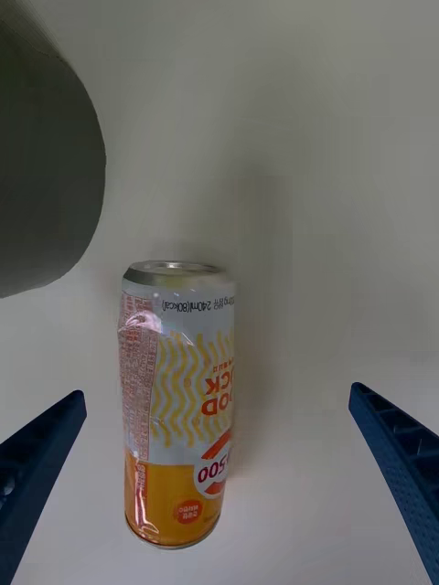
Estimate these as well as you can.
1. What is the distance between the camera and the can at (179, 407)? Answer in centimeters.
About 15.6 centimeters.
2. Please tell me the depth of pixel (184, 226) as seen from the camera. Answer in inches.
About 7.5 inches.
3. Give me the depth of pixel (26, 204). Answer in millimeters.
About 165 millimeters.
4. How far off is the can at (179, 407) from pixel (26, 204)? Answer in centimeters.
About 11.6 centimeters.
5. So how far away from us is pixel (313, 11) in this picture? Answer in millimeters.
About 149 millimeters.
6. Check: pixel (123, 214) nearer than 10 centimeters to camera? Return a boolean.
False
